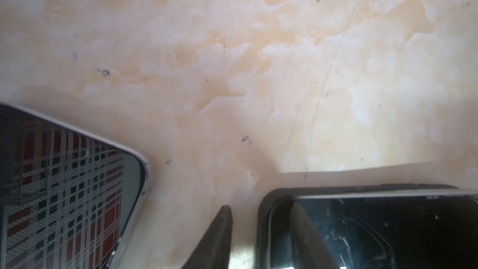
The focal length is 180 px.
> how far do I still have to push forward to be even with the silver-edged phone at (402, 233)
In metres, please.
Roughly 0.006m ahead of the tips.
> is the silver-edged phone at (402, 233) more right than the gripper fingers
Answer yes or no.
Yes
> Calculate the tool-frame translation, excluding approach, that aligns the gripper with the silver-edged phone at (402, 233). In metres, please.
Go 0.088m right and 0.022m down.
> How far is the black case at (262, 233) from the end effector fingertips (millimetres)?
approx 10mm
